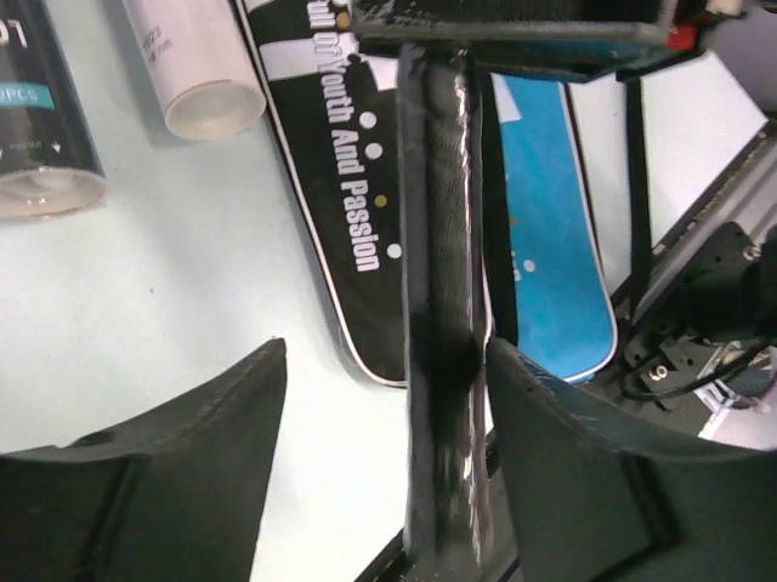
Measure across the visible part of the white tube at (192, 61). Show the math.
Actual size ≈ 6.1 cm
Opposite edges: (150, 77), (243, 44)
Size in pixels = √((243 - 150)² + (77 - 44)²) = 99 px
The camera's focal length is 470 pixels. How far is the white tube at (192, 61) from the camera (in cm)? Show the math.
Depth = focal length · actual size / size in pixels = 470 · 6.1 / 99 = 29.0 cm
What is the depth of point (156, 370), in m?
0.305
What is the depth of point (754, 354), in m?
0.423
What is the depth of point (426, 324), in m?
0.141
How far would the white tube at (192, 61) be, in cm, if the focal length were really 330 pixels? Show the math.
Depth = focal length · actual size / size in pixels = 330 · 6.1 / 99 = 20.3 cm
